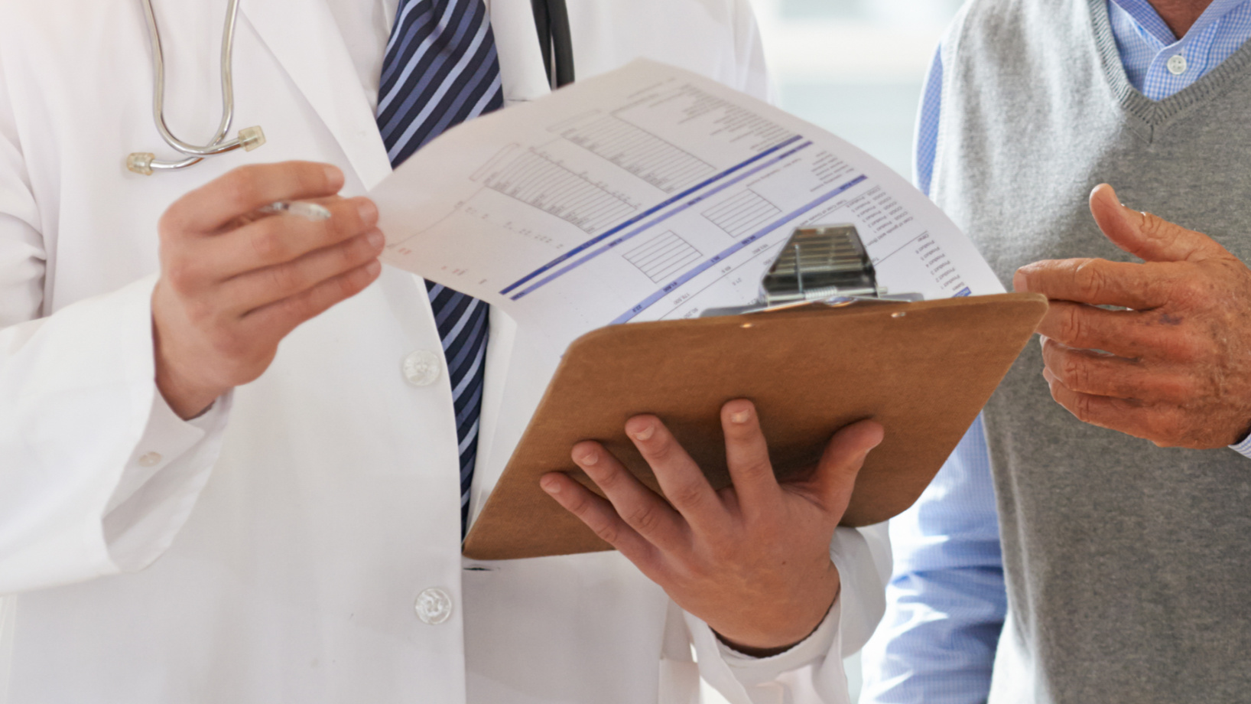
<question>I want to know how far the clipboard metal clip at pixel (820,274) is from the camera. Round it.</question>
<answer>Approximately 77 cm.</answer>
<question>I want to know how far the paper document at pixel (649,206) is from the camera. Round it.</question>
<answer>Approximately 77 cm.</answer>
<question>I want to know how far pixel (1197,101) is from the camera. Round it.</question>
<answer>Approximately 112 cm.</answer>
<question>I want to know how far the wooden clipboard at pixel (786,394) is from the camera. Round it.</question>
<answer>Approximately 80 cm.</answer>
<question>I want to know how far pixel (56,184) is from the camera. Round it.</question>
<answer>Approximately 90 cm.</answer>
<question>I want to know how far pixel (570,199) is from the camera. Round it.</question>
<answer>Approximately 76 cm.</answer>
